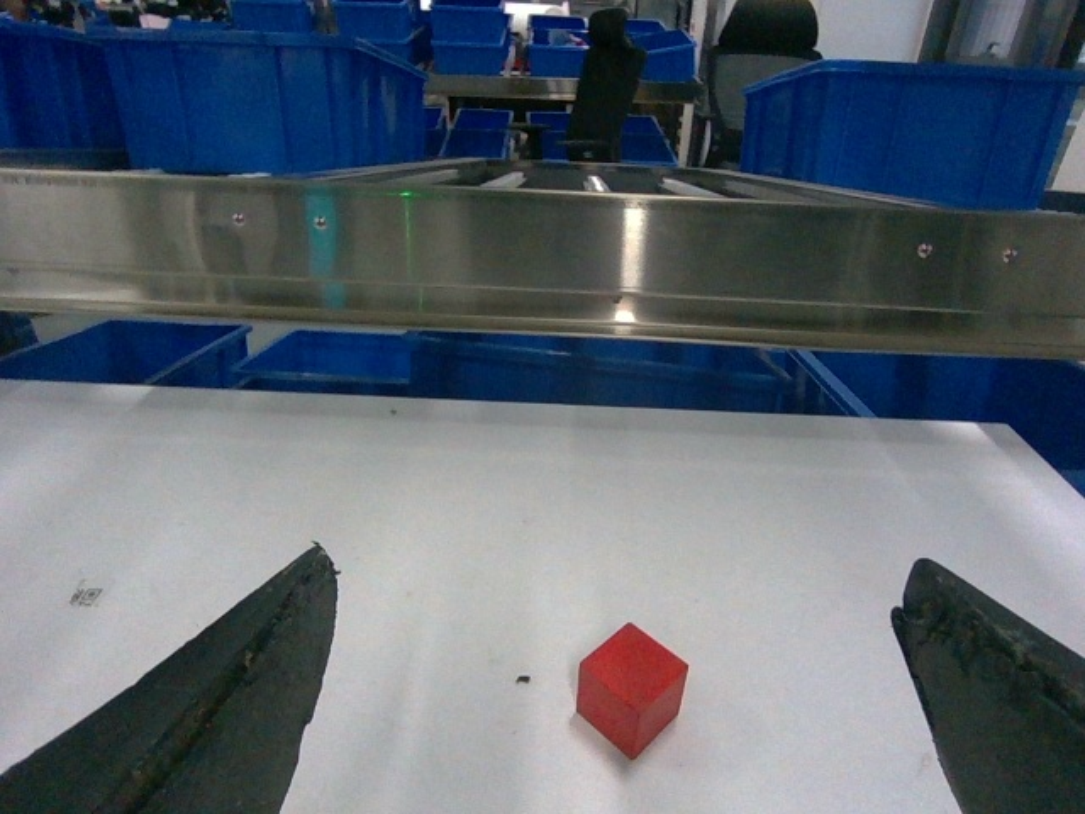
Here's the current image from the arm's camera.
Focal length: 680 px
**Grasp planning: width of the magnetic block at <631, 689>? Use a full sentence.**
The real-world width of the magnetic block at <631, 689> is close to 4 centimetres.

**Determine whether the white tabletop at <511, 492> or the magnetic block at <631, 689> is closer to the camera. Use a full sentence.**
Of the white tabletop at <511, 492> and the magnetic block at <631, 689>, the one in front from the camera's view is the magnetic block.

